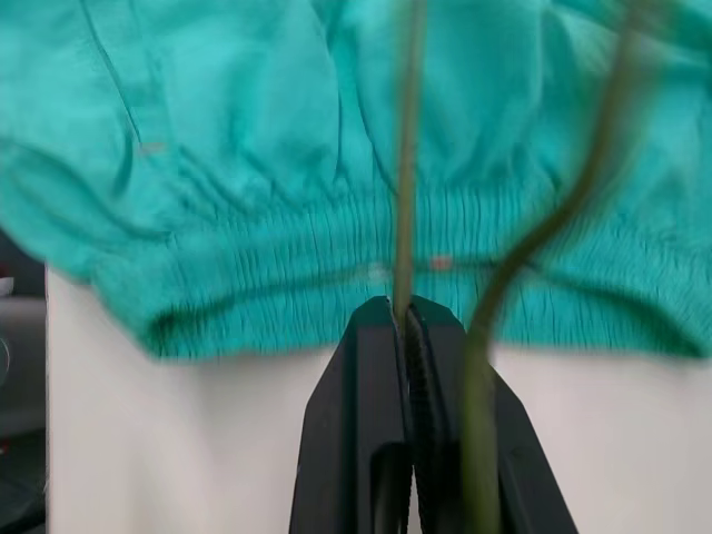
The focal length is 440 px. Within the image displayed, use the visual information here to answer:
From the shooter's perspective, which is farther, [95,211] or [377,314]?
[95,211]

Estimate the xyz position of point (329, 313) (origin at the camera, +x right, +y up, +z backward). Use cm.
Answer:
(-0.6, -1.1, -11.3)

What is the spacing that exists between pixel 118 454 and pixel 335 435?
0.341 ft

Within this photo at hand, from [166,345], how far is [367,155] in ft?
0.249

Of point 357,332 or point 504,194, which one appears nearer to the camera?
point 357,332

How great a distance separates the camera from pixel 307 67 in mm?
111

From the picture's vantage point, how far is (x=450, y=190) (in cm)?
10.9

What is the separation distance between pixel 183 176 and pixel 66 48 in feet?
0.160

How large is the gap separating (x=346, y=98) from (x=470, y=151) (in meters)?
0.034

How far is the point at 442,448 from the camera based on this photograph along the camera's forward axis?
6.1 centimetres

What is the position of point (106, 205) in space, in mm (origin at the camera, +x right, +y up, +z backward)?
(-61, 16, -108)

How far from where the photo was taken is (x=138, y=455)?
0.437 feet

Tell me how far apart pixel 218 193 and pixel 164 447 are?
82 mm

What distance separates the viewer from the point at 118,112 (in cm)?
11.6

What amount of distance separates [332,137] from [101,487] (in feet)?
0.408

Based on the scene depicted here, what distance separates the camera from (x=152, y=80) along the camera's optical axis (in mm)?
117

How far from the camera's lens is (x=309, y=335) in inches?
4.71

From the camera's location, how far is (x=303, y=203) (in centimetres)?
10.9

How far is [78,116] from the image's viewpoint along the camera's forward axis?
11.2cm

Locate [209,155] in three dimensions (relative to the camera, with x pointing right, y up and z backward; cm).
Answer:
(-3.6, 2.9, -11.0)

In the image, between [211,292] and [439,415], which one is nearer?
[439,415]
